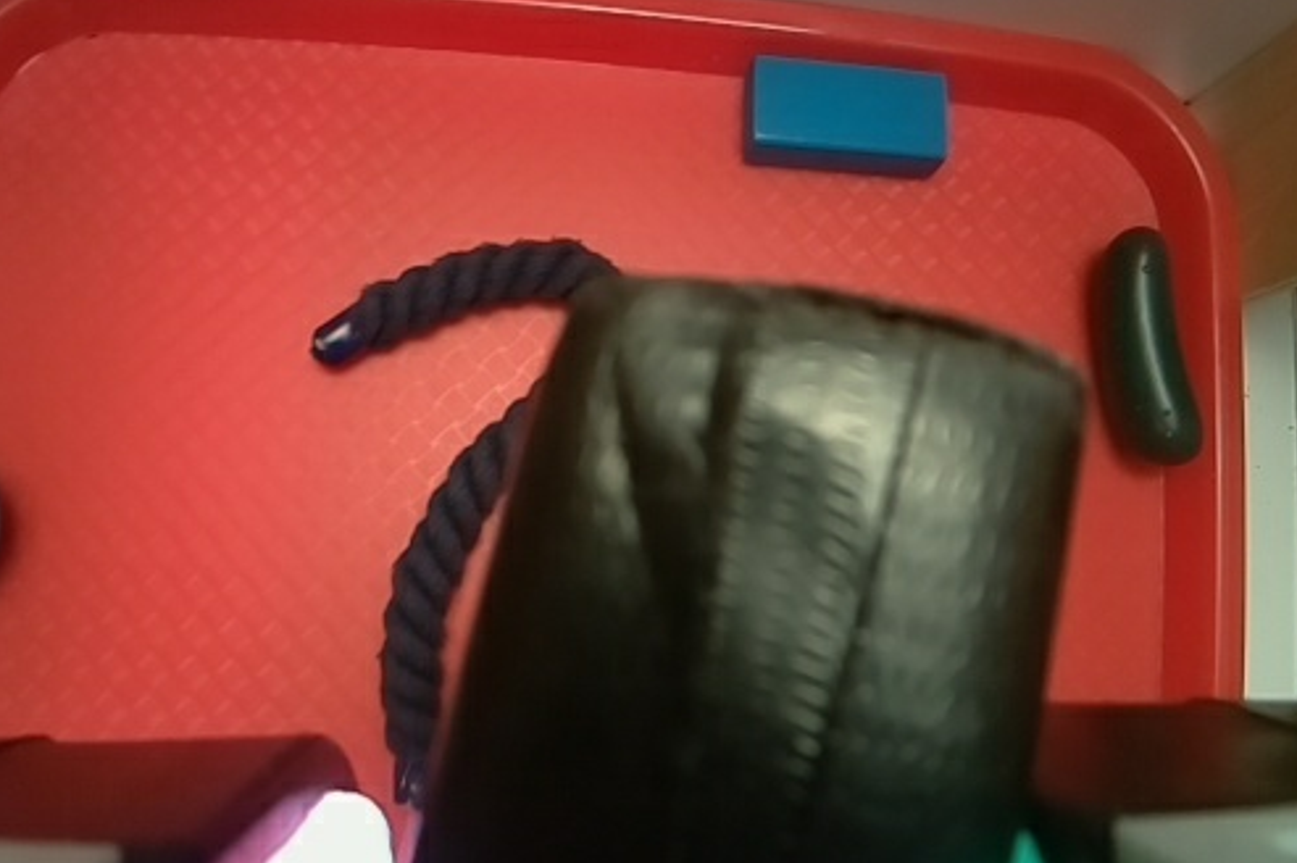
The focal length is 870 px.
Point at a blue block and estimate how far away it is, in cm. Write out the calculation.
Location: (837, 117)
Opposite edges: (749, 109), (946, 125)
Apparent size = sqrt((946 - 749)**2 + (125 - 109)**2) = 198 px
Real size ~ 6.2 cm
Depth = focal length * real size / apparent size = 870 * 6.2 / 198 = 27.2 cm
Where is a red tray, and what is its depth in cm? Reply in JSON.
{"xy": [164, 156], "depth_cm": 26.1}
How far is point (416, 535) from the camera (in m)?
0.243
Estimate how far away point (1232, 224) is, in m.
0.261
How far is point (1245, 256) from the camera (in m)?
0.259
